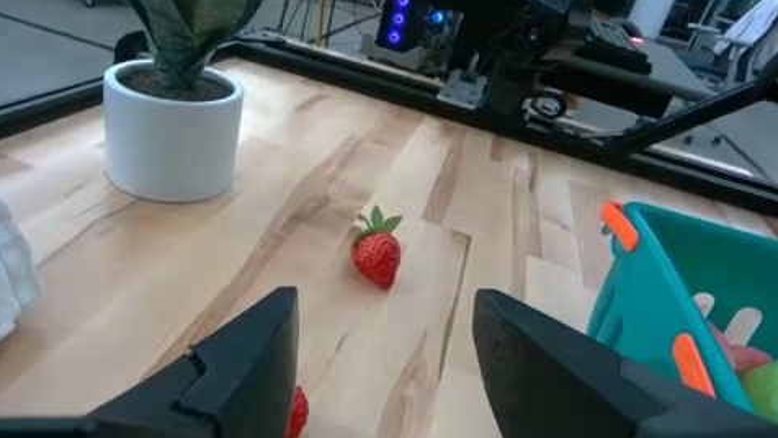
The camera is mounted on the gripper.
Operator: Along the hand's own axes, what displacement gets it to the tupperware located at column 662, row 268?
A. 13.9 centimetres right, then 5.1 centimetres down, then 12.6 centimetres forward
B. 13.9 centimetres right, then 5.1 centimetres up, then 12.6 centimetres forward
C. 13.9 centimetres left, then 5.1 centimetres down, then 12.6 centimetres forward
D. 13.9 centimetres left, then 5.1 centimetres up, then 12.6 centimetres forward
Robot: A.
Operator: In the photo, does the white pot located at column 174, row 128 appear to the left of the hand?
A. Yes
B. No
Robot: A.
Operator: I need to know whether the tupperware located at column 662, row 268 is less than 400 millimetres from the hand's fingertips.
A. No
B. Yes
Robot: B.
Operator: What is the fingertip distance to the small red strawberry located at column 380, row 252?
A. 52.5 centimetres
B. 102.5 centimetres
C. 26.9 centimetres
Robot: C.
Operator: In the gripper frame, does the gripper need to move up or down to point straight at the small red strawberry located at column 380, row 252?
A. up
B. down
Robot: B.
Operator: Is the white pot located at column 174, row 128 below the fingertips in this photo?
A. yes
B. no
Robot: B.
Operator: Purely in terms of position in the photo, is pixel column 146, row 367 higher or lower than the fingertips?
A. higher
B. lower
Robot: B.
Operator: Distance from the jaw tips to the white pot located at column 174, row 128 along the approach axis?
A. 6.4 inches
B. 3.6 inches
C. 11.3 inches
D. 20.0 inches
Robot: C.
